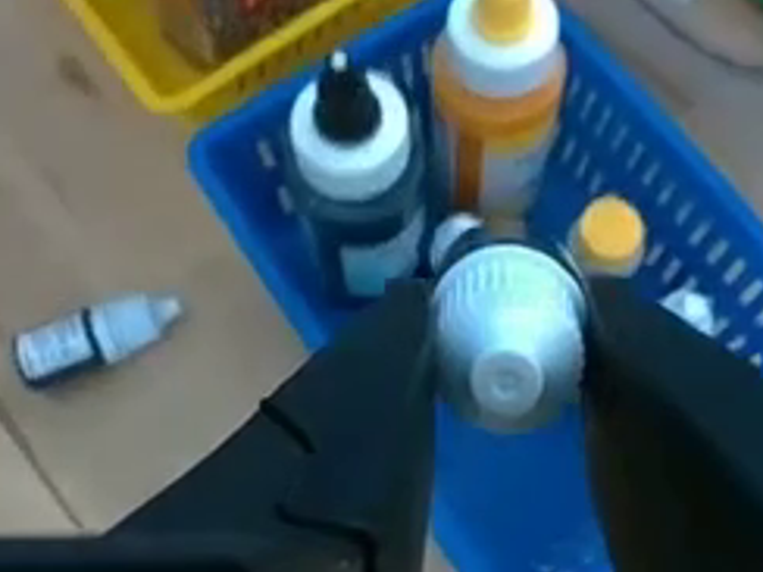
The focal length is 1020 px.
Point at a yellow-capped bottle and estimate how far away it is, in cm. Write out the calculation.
Pixel: (501, 57)
Endpoints: (433, 79), (564, 79)
Apparent size = 564 - 433 = 131 px
Physical size: about 3.3 cm
Depth = focal length * physical size / apparent size = 1020 * 3.3 / 131 = 25.7 cm
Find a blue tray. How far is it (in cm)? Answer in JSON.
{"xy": [514, 511], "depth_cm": 28.5}
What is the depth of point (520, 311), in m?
0.097
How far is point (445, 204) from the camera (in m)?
0.308
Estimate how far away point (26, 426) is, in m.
0.298
